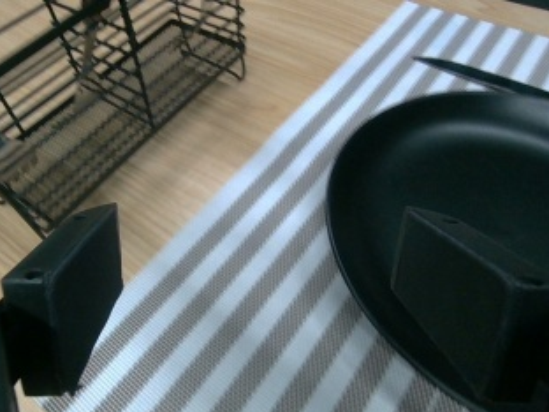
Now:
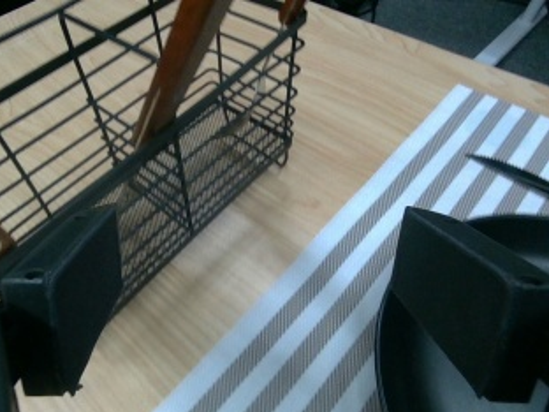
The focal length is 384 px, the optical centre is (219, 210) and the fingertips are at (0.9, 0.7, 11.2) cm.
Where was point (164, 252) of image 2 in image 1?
[122, 152]
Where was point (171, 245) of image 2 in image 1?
[128, 146]
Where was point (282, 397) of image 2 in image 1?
[245, 263]
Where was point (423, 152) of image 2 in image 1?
[373, 58]
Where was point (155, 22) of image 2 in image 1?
out of view
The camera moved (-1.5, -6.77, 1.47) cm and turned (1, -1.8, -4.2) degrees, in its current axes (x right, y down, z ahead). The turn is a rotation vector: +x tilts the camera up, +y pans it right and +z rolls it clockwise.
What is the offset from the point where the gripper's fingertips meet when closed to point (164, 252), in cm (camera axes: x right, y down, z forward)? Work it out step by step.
Same point in image 1: (122, 152)
Lens distortion: small
Without the rotation = (122, 152) rotated by (-1, 1.8, 4.2) degrees = (139, 153)
Parallax in y = 153 − 252 = -99 px
Pixels from centre = 153 − 210 = -57 px
Depth = (focal length × move down − pixels from centre × move ahead) ÷ parallax = (384 × (-6.77) − (-57) × 1.47) ÷ (-99) = (-2599.68 − (-83.79)) ÷ (-99) = -2515.89 ÷ (-99) = 25.4 cm
Right of the camera = (x − centre x) × depth ÷ focal length = (164 − 219) × 25.4 ÷ 384 = -3.6 cm
Down from the camera = (y − centre y) × depth ÷ focal length = (252 − 210) × 25.4 ÷ 384 = 2.8 cm
Offset = (right, down, depth) − fingertips = (-3.6, 2.8, 25.4) − (0.9, 0.7, 11.2) = (-4.5, 2.1, 14.2) cm
Between the fingers? no
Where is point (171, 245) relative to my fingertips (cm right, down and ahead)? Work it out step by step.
Same point in image 1: (128, 146)
Lens distortion: small
Without the rotation = (128, 146) rotated by (-1, 1.8, 4.2) degrees = (146, 147)
Parallax in y = 147 − 245 = -98 px
Pixels from centre = 147 − 210 = -63 px
Depth = (focal length × move down − pixels from centre × move ahead) ÷ parallax = (384 × (-6.77) − (-63) × 1.47) ÷ (-98) = (-2599.68 − (-92.61)) ÷ (-98) = -2507.07 ÷ (-98) = 25.6 cm
Right of the camera = (x − centre x) × depth ÷ focal length = (171 − 219) × 25.6 ÷ 384 = -3.2 cm
Down from the camera = (y − centre y) × depth ÷ focal length = (245 − 210) × 25.6 ÷ 384 = 2.3 cm
Offset = (right, down, depth) − fingertips = (-3.2, 2.3, 25.6) − (0.9, 0.7, 11.2) = (-4.1, 1.6, 14.4) cm
Between the fingers? no
